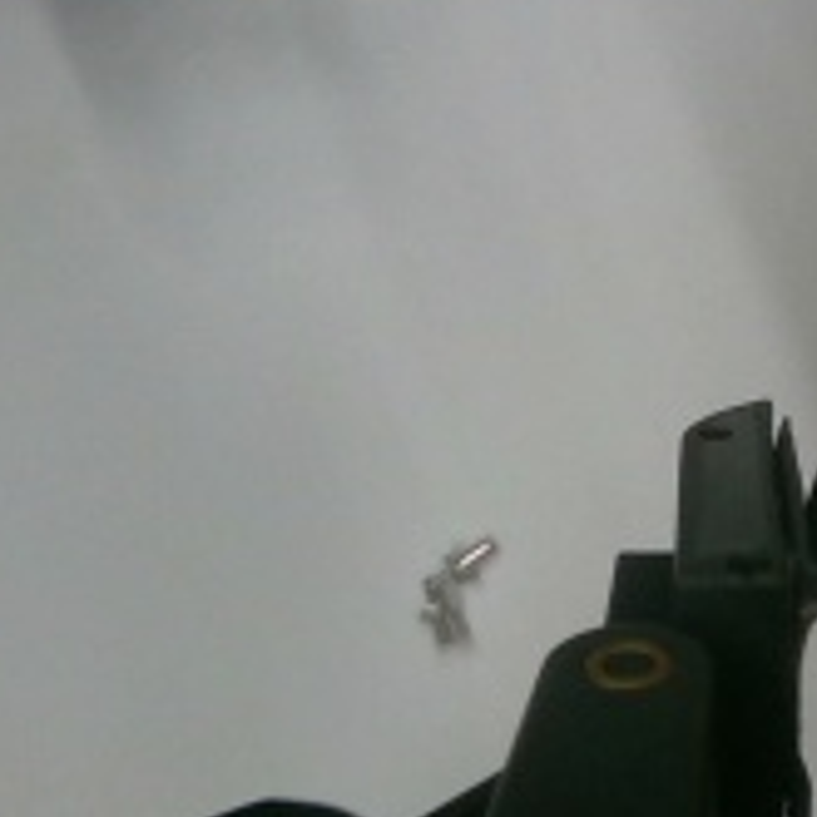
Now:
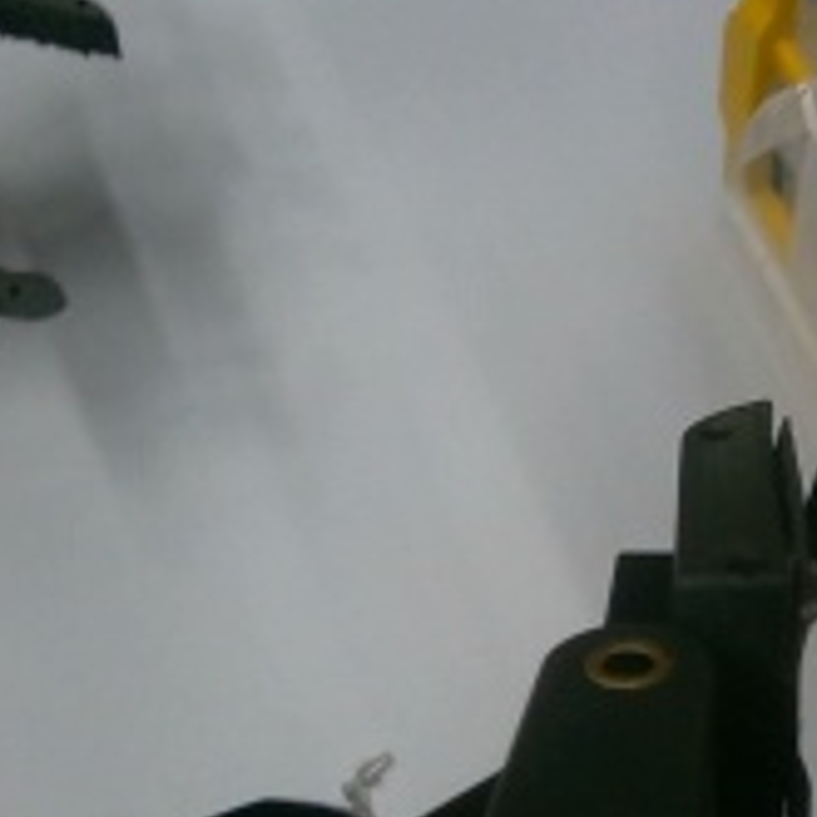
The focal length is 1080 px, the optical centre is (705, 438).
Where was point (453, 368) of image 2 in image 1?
out of view
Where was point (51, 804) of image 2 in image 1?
[5, 575]
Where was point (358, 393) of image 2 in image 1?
[462, 17]
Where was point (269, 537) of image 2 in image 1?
[326, 216]
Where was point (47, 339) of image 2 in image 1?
out of view
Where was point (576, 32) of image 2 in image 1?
out of view
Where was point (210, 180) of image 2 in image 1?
out of view
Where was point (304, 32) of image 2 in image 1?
out of view
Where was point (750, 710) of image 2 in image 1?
on the gripper
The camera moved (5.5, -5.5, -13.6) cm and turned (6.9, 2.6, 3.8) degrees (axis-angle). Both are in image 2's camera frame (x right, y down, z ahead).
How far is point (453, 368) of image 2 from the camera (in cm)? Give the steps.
In image 1: out of view, so can't triangulate
Estimated depth ≈ 44.0 cm
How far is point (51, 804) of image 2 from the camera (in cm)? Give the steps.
In image 1: (5, 575)
Lens distortion: small
Corrected for the turn = (5, 575) rotated by (-6.9, -2.6, -3.8) degrees = (-71, 767)
Parallax in x = -71 − 51 = -122 px
Pixels from centre = -71 − 705 = -776 px
Depth = (focal length × move right − pixels from centre × move ahead) ÷ parallax = (1080 × 5.5 − (-776) × (-13.6)) ÷ (-122) = (5940 − 10553.6) ÷ (-122) = -4613.6 ÷ (-122) = 37.8 cm
